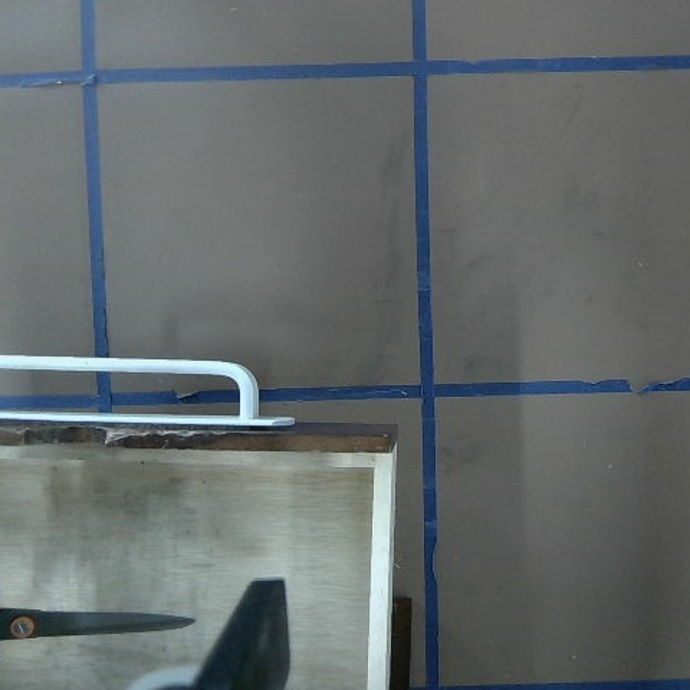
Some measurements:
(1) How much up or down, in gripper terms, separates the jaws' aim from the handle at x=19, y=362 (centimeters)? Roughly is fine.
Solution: up: 3 cm
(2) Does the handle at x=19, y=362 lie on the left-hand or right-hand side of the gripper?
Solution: left
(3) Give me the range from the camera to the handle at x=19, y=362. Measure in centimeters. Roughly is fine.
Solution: 35 cm
